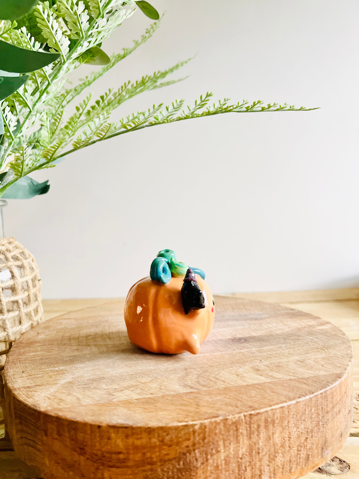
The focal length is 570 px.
Would a 3 cm slot accommodate the ceramic pumpkin figurine at (169, 308) widthwise?
A. No
B. Yes
Answer: A.
How far away does the ceramic pumpkin figurine at (169, 308) sit from the point where this was shot?
A. 60.4 cm
B. 21.0 cm
C. 35.6 cm
Answer: C.
